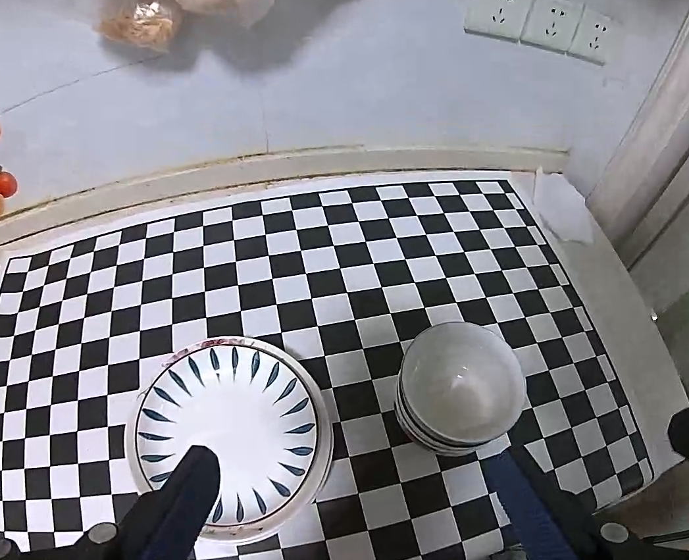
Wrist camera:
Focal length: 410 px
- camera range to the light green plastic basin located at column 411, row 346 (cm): No light green plastic basin visible.
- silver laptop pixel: No silver laptop visible.
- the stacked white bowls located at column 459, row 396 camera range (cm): 39.6
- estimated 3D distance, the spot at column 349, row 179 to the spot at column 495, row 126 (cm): 25.8
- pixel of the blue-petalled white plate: column 229, row 423
